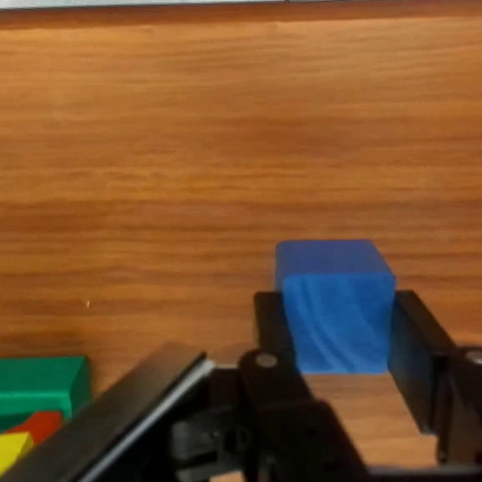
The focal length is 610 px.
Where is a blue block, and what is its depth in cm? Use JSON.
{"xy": [335, 280], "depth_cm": 15.8}
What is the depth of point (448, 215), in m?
0.227
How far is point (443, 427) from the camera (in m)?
0.132
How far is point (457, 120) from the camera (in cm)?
21.6
